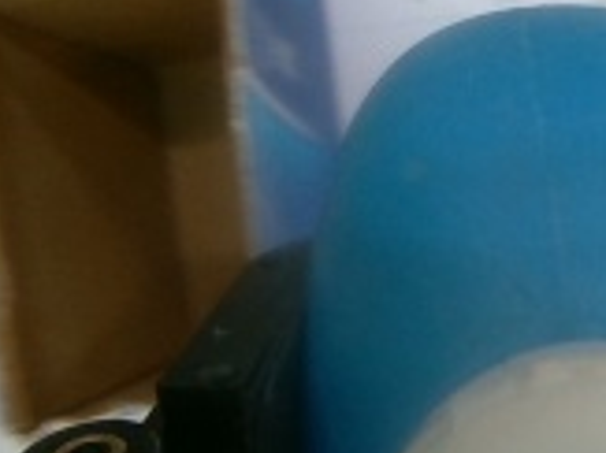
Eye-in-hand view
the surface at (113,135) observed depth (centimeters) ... 39.8
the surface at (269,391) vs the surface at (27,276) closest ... surface at (269,391)
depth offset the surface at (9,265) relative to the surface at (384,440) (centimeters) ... 24.1
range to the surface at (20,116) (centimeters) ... 33.8
